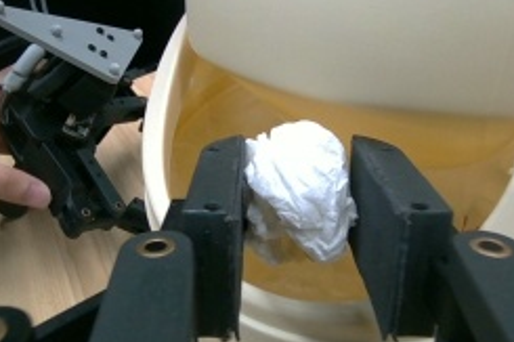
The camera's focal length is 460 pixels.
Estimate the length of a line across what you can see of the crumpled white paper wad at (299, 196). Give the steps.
Physical size ≈ 2.9 cm
Endpoints: (297, 122), (302, 250)
Size in the image = √((302 − 297)² + (250 − 122)²) = 128 px
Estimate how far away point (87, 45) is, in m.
0.257
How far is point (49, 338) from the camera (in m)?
0.061
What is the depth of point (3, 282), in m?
0.300
